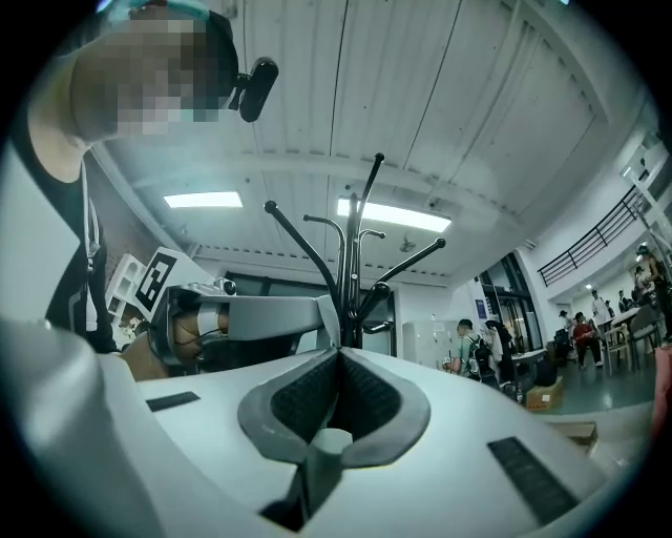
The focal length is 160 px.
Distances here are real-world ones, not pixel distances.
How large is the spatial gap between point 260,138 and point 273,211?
161.6cm

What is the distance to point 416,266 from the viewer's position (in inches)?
114.09

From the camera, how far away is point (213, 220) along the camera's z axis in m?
2.19

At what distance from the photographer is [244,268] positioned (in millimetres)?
3036

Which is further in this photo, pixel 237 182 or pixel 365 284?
pixel 365 284

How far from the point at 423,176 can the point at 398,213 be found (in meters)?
0.52

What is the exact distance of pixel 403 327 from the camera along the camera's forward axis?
8.314 ft

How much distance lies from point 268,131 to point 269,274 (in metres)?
2.61

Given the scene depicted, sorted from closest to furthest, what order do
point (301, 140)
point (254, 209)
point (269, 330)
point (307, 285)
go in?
point (269, 330) → point (301, 140) → point (254, 209) → point (307, 285)

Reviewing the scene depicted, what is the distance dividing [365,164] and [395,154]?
29.9cm

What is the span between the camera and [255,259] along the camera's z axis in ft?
9.74

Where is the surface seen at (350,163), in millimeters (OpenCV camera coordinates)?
(106, -989, 1322)

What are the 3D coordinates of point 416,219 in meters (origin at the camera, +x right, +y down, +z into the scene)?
(0.771, -0.499, 1.451)

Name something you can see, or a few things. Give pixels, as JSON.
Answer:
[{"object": "umbrella", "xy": [328, 446]}]

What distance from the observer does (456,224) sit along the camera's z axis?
6.159 feet

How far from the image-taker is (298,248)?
2737mm

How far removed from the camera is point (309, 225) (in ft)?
7.28

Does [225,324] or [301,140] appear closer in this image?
[225,324]
